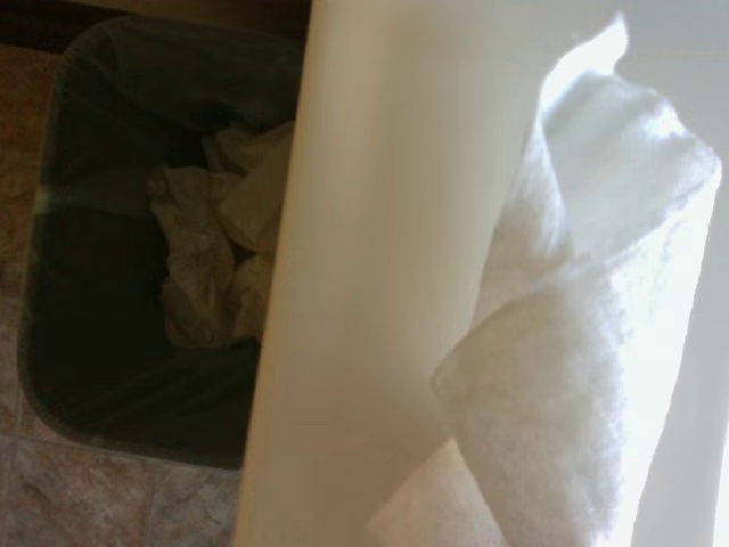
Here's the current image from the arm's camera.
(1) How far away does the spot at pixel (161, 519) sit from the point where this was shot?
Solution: Approx. 98.8 cm
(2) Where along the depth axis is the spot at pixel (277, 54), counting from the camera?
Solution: Approx. 57.0 cm
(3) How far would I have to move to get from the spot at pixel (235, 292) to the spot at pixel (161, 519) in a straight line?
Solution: Approx. 41.5 cm
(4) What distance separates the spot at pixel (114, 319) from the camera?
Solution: Approx. 72.3 cm
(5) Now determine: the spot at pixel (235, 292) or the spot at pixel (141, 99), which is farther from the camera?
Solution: The spot at pixel (235, 292)
